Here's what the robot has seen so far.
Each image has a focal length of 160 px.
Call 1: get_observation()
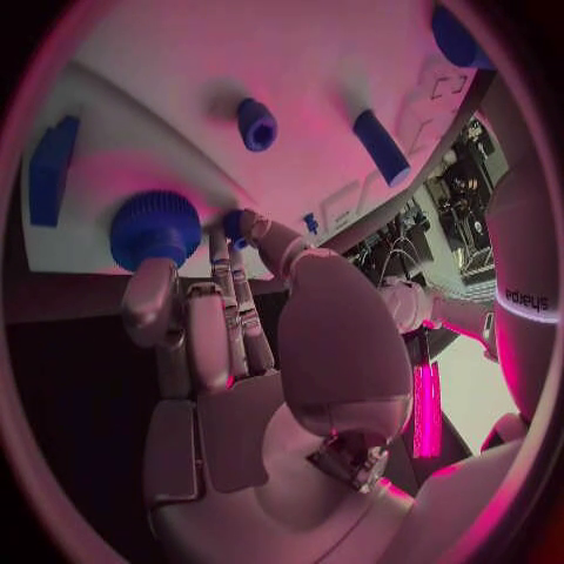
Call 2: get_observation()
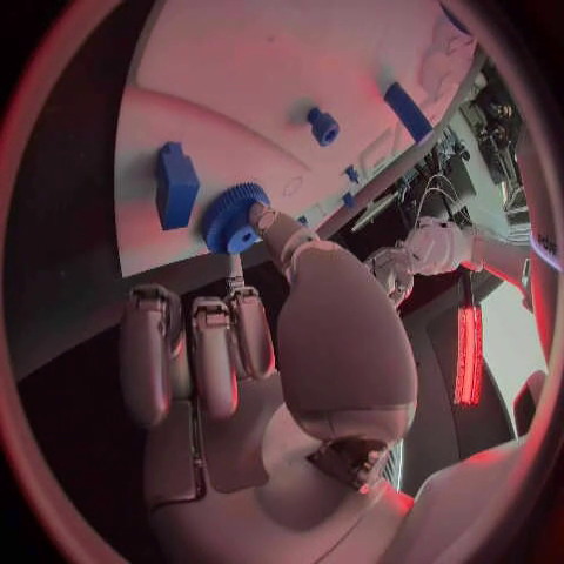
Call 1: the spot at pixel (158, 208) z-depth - 0.069 metres
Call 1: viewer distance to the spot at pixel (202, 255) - 0.154 metres
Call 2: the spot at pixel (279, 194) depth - 0.152 metres
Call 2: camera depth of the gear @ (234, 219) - 0.112 metres
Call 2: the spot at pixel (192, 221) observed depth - 0.106 metres
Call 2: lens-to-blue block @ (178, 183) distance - 0.049 metres
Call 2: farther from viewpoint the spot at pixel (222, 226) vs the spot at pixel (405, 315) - The spot at pixel (405, 315)
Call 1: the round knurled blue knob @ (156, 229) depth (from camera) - 0.074 metres
